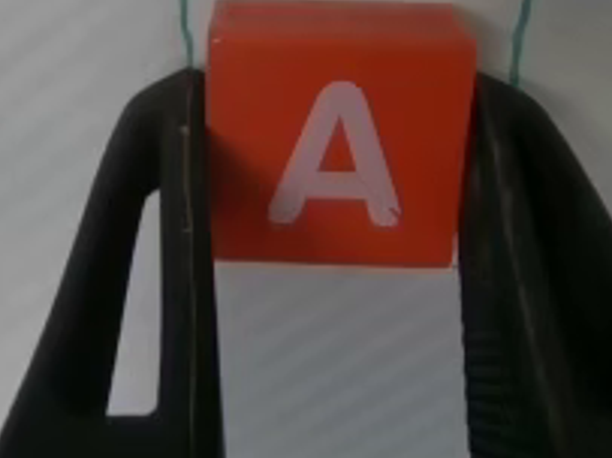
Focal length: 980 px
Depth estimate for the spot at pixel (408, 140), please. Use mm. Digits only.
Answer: 109
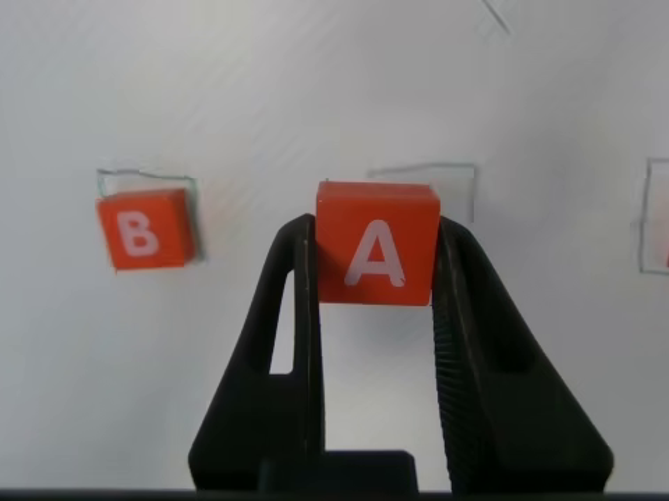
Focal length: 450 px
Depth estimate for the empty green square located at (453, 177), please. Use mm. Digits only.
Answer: 175
